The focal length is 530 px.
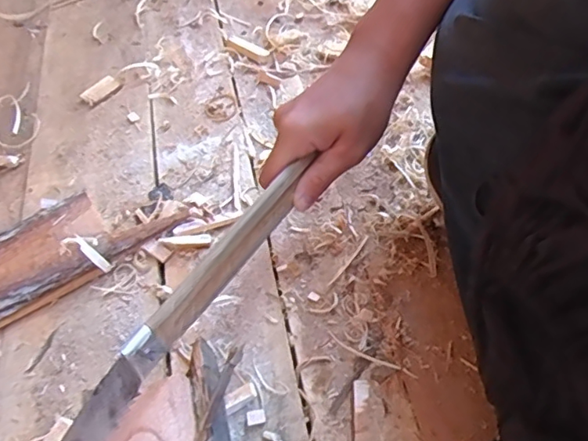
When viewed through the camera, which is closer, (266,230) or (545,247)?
(545,247)

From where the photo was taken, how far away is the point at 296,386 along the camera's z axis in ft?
1.254

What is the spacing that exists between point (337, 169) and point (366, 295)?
111 millimetres

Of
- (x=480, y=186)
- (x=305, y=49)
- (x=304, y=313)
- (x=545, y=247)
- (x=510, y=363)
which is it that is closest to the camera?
(x=545, y=247)

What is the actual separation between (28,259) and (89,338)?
0.087m

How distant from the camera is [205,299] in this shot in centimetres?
32.1

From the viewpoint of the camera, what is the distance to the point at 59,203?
474 millimetres

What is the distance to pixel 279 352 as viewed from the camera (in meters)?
0.398

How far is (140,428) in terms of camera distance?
310 millimetres

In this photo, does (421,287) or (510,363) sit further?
(421,287)

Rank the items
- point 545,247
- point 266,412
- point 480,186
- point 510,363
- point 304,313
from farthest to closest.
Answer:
point 304,313 > point 266,412 > point 480,186 > point 510,363 > point 545,247

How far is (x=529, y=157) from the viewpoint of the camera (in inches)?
10.90

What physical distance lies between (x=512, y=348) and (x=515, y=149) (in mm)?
113

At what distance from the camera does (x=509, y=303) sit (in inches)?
11.81

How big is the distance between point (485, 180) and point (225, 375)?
0.194 meters

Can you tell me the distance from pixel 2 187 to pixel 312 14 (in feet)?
1.312

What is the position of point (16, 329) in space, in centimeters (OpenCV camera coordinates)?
(-21.8, 8.5, 41.8)

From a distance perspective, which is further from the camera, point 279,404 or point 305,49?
point 305,49

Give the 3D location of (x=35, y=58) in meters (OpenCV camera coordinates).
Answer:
(-0.308, -0.194, 0.630)

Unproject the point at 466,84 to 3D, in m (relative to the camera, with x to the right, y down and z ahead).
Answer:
(0.108, -0.085, 0.330)

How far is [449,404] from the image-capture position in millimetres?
373

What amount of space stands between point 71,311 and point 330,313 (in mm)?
205

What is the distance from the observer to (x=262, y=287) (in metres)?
0.429
